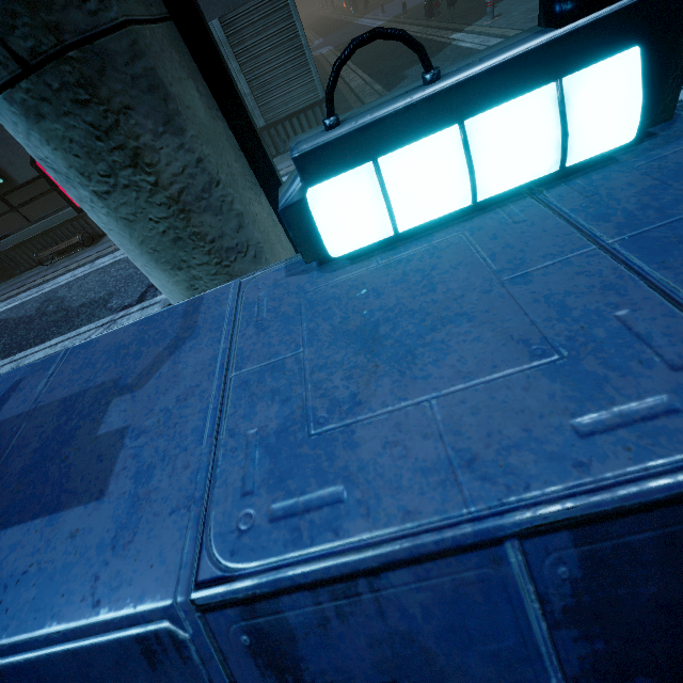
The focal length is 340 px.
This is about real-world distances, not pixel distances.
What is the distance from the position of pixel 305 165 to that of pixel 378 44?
20.5 meters

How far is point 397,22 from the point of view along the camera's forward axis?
18828 mm

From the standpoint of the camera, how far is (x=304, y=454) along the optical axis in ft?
2.77

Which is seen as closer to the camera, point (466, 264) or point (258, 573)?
point (258, 573)

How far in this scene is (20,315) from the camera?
858 cm

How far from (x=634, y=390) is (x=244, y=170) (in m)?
2.41

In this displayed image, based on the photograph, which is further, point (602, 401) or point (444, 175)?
point (444, 175)

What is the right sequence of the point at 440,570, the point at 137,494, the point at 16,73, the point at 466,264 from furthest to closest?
the point at 16,73 → the point at 466,264 → the point at 137,494 → the point at 440,570

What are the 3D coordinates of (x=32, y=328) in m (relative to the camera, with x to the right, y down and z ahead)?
(-6.98, -0.30, 7.71)

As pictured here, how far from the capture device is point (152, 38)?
5.08 feet

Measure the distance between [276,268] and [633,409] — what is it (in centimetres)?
127

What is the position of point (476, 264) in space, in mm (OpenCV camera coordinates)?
(424, -243, 1073)

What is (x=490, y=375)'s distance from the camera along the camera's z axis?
2.65ft

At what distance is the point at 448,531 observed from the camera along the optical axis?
24.9 inches

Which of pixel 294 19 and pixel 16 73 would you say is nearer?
pixel 16 73

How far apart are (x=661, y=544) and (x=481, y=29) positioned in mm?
15467

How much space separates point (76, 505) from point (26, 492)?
0.90 ft

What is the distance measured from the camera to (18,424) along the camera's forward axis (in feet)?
4.59

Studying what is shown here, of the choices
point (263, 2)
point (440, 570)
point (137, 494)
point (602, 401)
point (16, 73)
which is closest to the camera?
point (440, 570)

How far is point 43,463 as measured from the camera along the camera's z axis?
1.18 m

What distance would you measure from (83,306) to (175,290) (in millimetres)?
7077

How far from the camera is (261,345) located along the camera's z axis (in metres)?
1.18

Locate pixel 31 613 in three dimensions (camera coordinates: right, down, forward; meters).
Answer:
(-0.74, 0.65, 0.82)
